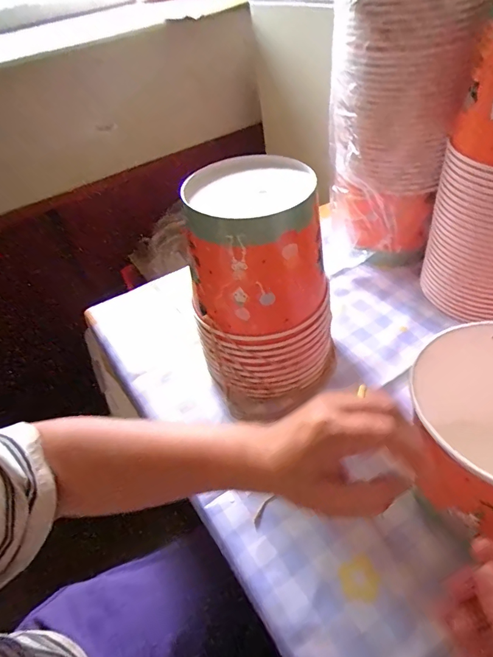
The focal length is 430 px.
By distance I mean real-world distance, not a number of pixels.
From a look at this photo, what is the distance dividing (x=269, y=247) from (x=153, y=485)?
0.750ft

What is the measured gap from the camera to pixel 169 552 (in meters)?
0.548

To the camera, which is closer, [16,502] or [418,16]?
[16,502]

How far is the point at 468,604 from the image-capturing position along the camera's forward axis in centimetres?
27.5

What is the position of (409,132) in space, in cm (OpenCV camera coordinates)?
(20.2, -24.3, 52.9)

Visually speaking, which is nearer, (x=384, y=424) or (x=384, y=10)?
(x=384, y=424)

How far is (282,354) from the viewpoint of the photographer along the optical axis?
0.477 meters

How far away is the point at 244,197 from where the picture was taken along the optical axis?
46.8cm

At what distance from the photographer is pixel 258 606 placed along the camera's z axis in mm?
360

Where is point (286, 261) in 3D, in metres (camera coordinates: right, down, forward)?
(0.038, -0.064, 0.404)

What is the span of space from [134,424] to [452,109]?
501mm

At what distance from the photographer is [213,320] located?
0.456 metres

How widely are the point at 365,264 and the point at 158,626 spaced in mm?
561

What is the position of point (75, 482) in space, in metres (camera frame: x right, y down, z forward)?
(-0.140, 0.126, 0.350)

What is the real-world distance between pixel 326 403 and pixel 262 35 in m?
1.218

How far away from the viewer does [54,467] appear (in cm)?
34.2

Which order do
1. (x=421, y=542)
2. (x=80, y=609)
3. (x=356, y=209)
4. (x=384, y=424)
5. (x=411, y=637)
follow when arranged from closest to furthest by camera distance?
(x=384, y=424), (x=411, y=637), (x=421, y=542), (x=80, y=609), (x=356, y=209)

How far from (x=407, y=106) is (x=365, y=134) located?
2.22 inches

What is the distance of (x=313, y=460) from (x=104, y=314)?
1.683 feet

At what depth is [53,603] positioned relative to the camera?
50.5cm

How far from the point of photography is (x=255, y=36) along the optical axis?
1.164m

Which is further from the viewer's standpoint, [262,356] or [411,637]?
[262,356]

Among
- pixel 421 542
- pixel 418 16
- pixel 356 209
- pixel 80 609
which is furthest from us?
pixel 356 209
